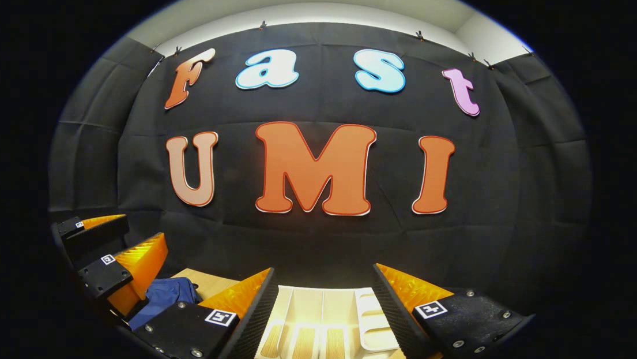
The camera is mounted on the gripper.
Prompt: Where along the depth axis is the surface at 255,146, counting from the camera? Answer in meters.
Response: 0.523 m

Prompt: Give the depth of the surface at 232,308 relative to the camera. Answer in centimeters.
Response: 7.4 cm

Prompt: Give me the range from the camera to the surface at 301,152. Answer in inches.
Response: 20.1 in

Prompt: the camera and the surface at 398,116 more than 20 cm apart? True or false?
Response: true

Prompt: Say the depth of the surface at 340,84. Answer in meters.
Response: 0.497 m

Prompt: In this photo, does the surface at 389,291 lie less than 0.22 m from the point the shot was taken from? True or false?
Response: true

